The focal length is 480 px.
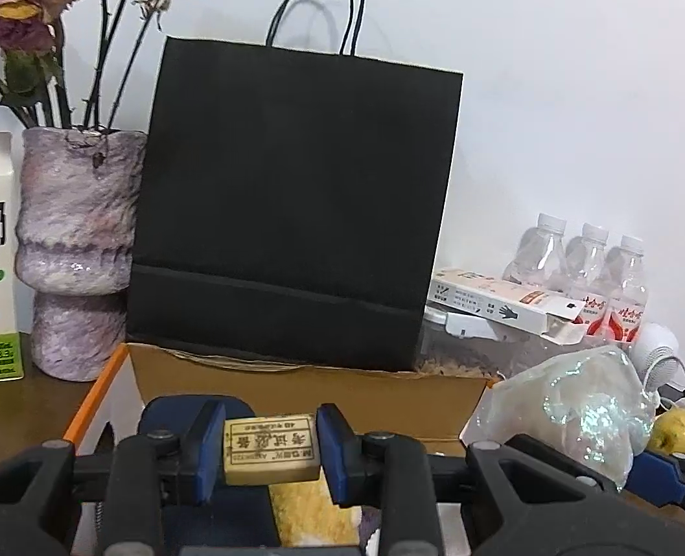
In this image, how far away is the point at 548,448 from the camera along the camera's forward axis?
150 millimetres

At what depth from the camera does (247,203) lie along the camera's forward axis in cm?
38.8

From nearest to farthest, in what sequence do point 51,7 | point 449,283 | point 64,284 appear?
1. point 51,7
2. point 64,284
3. point 449,283

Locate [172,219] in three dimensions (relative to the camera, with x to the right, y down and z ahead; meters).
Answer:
(-0.141, -0.050, 0.384)

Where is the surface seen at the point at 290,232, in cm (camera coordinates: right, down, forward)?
(-4.3, -3.7, 39.5)

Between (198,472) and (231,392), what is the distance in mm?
306

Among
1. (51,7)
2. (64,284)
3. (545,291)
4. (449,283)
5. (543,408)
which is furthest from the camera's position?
(545,291)

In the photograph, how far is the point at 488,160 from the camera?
0.501 meters

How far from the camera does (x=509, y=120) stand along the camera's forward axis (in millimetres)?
491

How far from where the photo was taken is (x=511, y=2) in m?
0.457

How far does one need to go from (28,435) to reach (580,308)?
0.494m

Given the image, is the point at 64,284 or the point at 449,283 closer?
the point at 64,284

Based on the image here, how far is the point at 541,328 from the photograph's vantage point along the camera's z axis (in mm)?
389

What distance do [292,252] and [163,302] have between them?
0.394ft

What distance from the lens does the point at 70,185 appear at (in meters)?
0.353

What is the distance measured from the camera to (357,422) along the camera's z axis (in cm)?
41.6

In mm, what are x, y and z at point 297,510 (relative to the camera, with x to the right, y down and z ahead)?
(-22, 132, 251)

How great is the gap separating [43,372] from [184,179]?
245mm

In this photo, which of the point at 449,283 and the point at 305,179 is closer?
the point at 305,179

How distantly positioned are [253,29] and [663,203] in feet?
1.762

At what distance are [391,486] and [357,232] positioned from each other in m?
0.321

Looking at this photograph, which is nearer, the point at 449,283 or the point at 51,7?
the point at 51,7

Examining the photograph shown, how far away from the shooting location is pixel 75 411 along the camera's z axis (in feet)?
1.195
